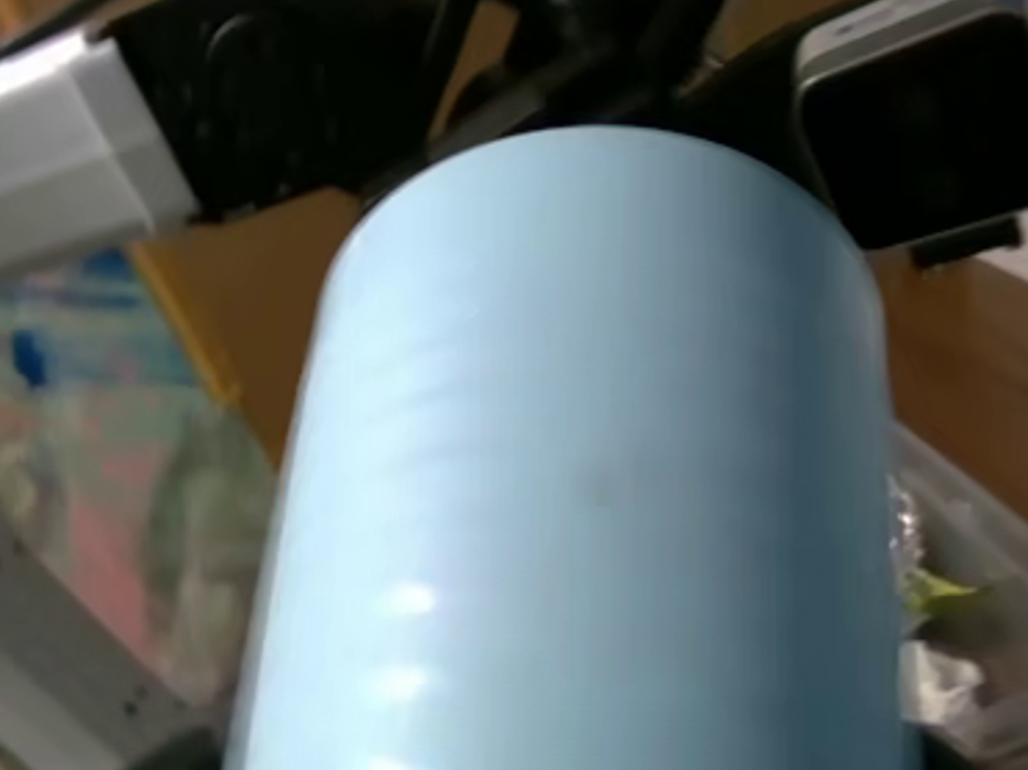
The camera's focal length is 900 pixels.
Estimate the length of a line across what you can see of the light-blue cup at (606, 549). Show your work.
Physical size ≈ 6.0 cm
Edge pixels: (272, 549), (888, 549)
Size in the image = 888 - 272 = 616 px
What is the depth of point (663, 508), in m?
0.07
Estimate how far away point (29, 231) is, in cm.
25.7
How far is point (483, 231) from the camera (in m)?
0.09
